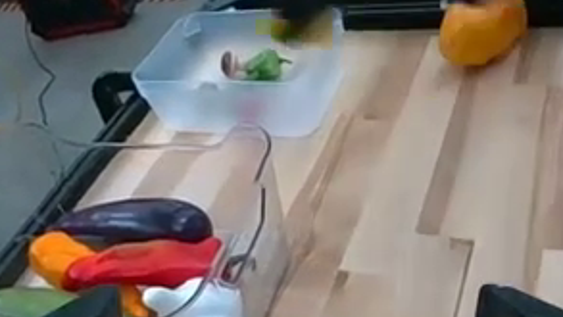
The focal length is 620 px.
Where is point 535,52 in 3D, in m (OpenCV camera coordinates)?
(0.235, -0.097, 0.600)

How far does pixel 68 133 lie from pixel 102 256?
6.957 feet

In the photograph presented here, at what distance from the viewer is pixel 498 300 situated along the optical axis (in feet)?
0.329

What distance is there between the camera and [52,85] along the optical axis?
2780mm

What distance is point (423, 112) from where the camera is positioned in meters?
0.571

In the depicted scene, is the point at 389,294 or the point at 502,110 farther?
the point at 502,110

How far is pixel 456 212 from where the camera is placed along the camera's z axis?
47.1cm

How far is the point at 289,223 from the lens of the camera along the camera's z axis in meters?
0.503

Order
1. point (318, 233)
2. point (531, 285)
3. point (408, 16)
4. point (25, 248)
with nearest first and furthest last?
point (531, 285)
point (318, 233)
point (25, 248)
point (408, 16)

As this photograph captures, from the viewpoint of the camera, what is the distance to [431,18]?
0.670 meters

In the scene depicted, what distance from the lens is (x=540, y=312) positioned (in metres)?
0.093

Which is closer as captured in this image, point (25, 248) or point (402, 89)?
point (25, 248)

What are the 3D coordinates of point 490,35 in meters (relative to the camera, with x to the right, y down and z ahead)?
(0.186, -0.109, 0.576)

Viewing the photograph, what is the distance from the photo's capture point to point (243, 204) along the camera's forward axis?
1.743 ft

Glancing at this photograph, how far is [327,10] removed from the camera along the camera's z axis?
362 millimetres

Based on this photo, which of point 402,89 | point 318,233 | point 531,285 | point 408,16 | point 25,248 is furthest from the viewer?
point 408,16

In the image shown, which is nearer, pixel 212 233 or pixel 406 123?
pixel 212 233

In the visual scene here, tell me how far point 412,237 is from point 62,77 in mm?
2623

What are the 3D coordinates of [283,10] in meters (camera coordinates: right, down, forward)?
(0.000, -0.086, 0.371)

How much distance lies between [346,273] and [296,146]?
0.527ft

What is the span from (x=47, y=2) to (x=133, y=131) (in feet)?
8.676

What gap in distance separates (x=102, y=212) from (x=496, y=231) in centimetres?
30.6

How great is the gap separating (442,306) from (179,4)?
2861mm
